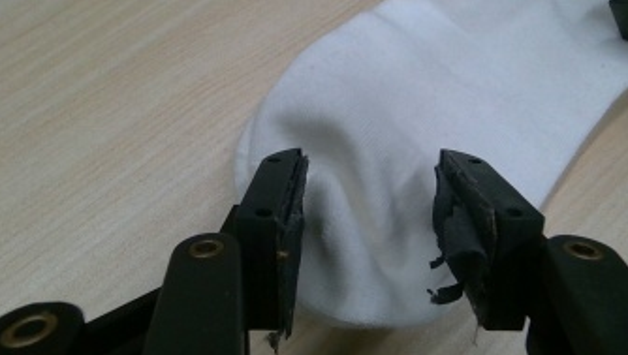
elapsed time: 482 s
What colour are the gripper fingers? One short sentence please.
The gripper fingers are black.
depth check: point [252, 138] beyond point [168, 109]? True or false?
false
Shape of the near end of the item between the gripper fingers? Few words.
Rounded
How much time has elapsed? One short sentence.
The elapsed time is 482 s.
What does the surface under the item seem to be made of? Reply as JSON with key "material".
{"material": "wood or wood-look laminate"}
